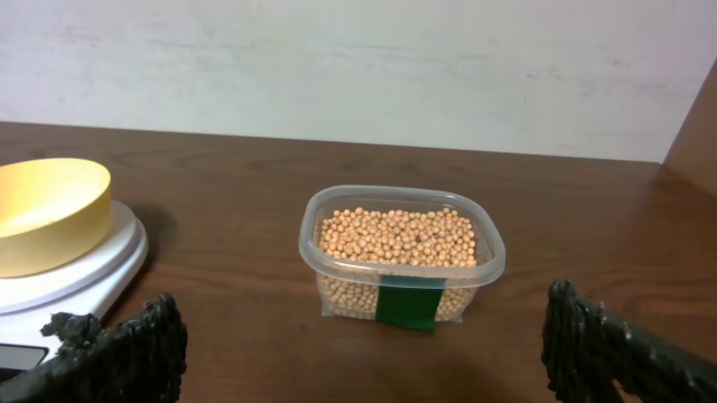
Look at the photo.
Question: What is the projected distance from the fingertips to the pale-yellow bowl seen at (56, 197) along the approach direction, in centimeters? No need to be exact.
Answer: 23 cm.

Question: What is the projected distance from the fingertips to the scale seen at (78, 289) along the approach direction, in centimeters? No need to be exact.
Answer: 15 cm.

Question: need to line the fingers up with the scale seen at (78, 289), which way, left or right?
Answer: Left.

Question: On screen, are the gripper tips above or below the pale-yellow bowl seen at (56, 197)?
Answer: Below.

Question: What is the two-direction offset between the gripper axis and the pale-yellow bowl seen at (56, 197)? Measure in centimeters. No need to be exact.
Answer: 28 cm left; 6 cm down.

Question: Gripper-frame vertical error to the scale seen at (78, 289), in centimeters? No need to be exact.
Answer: 11 cm down.

